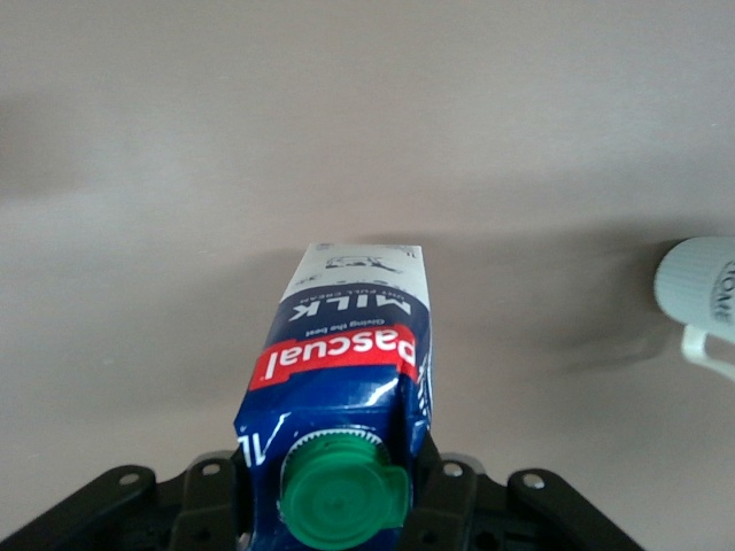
Query: Guess how far the surface at (384, 426) is from the lens. No need to be exact. Don't use digits.
Result: Five inches.
Query: Tell which is farther away: the surface at (439, 84) or the surface at (697, 380).
Result: The surface at (697, 380).
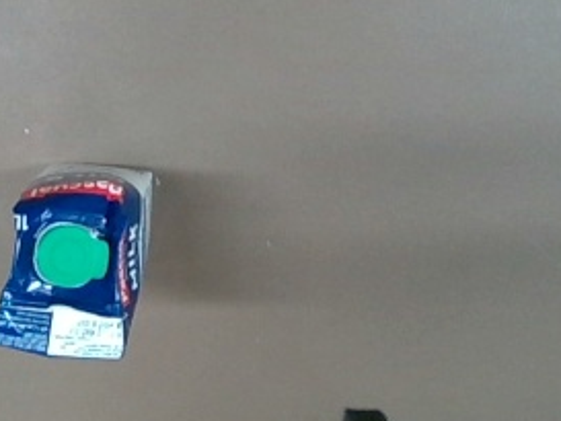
Query: Guess how far the surface at (134, 62) is from the lens. No need to be exact. Don't use digits.
Result: Twenty-two inches.
